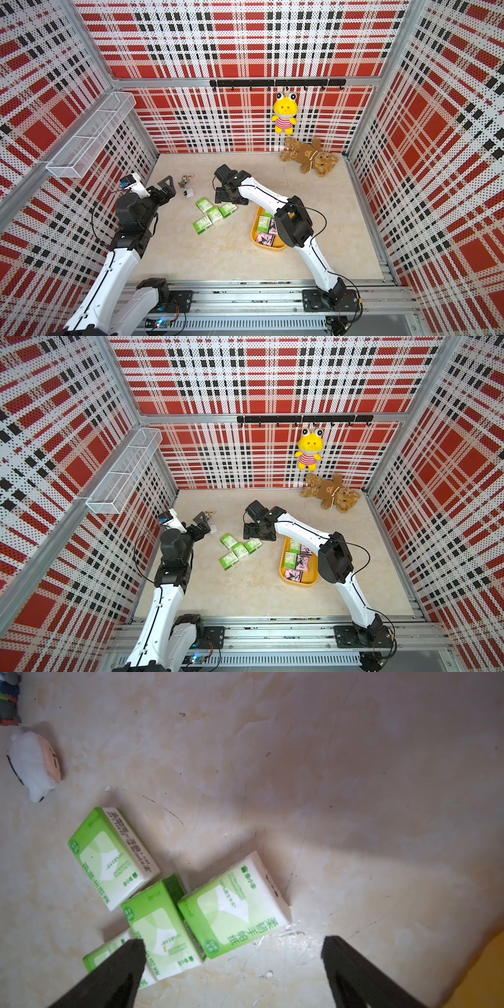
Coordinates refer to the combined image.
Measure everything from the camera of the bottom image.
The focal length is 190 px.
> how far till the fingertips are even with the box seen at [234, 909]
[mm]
Something like 44 millimetres.
